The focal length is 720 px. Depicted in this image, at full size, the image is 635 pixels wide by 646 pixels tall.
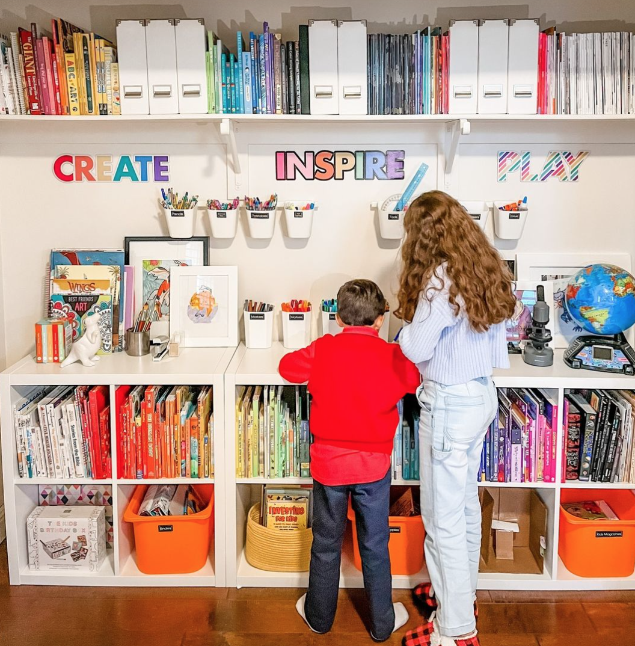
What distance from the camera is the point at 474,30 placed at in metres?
2.41

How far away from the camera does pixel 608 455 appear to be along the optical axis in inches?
96.4

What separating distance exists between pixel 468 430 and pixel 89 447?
129cm

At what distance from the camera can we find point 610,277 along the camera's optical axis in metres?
2.48

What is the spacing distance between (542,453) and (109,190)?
6.08ft

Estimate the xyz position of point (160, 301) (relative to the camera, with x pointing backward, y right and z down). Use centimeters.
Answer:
(-278, -61, -8)

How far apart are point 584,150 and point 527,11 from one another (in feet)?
1.78

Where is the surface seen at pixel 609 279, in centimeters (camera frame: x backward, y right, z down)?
(-248, 100, -15)

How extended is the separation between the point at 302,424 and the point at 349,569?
55cm

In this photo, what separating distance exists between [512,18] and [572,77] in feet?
1.06

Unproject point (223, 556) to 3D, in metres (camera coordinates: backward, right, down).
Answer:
(-2.50, -0.33, 0.81)

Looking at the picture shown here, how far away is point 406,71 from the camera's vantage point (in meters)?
2.48

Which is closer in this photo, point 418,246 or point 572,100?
point 418,246

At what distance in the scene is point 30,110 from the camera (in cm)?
254

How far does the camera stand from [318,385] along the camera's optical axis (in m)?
2.21

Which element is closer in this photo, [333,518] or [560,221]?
[333,518]

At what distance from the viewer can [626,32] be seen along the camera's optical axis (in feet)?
8.04

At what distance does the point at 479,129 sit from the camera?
8.80ft

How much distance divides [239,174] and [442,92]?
803 millimetres

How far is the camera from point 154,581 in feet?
8.26
